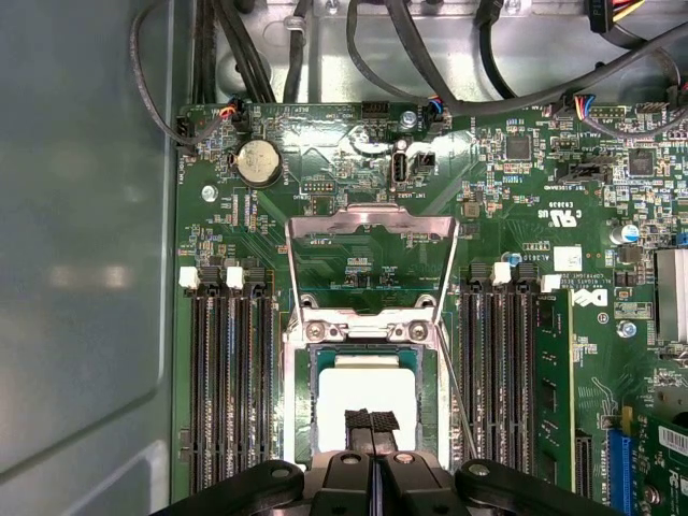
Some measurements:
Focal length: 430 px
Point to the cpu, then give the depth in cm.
(366, 399), 18.7 centimetres
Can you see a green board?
Yes
